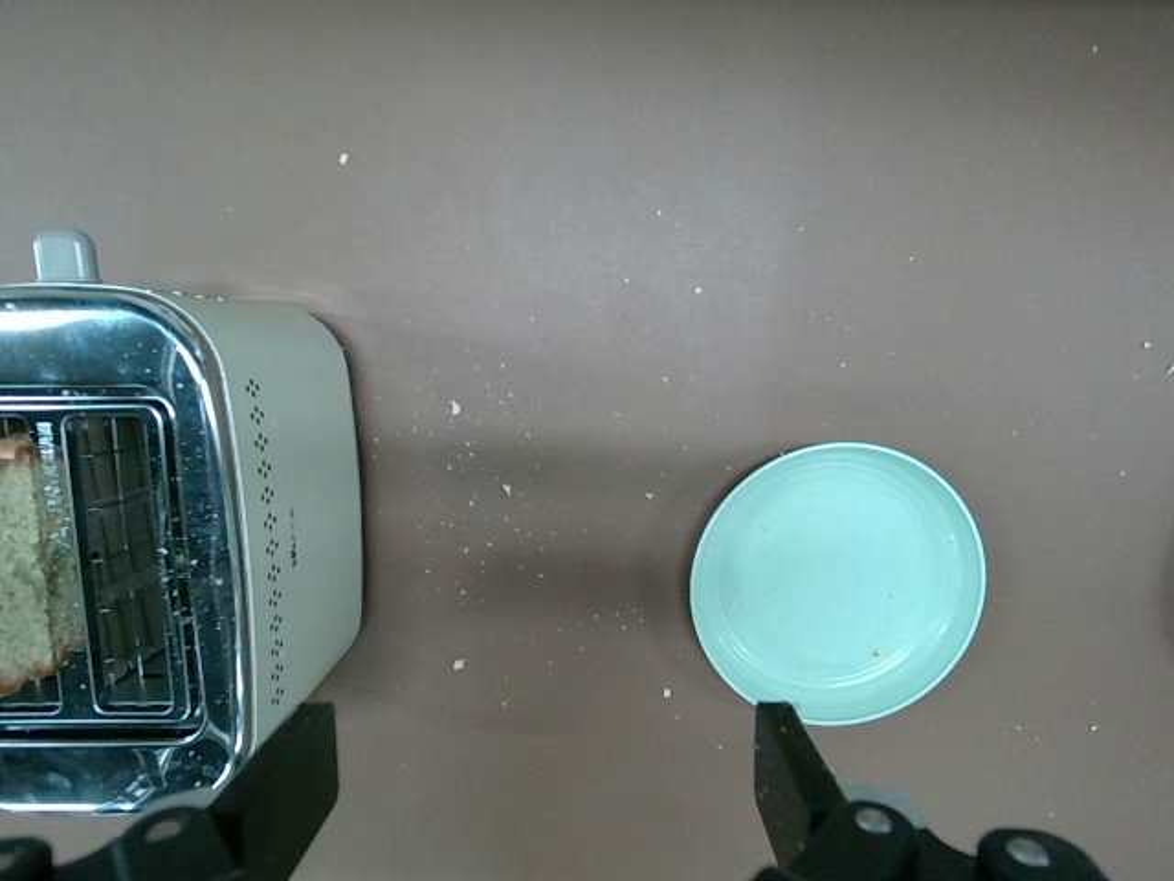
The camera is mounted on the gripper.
Question: After flipping this image so left swaps with right, is the plate at (x=837, y=588) on the left or right?
Answer: Left

Question: Should a person facing the camera turn right to look at the toaster?
Answer: Yes

Question: Rotate the picture 90 degrees anticlockwise: which edge, top or bottom, is the toaster now closer to?
Answer: Bottom

